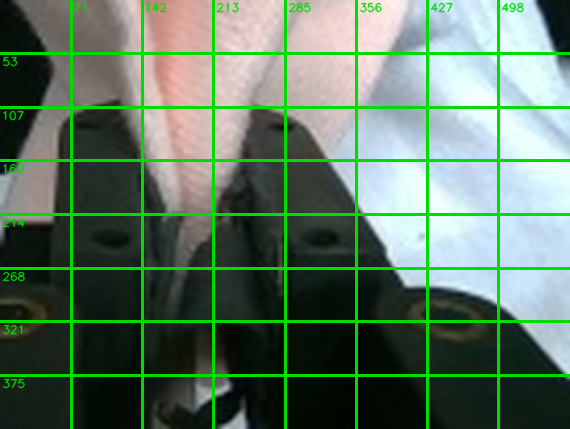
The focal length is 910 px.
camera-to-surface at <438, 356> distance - 0.073 metres
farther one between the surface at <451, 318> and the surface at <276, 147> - The surface at <276, 147>
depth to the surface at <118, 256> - 0.080 metres
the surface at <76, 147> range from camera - 0.096 metres
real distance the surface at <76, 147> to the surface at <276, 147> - 0.022 metres
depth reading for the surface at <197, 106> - 0.096 metres
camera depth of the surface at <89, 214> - 0.084 metres
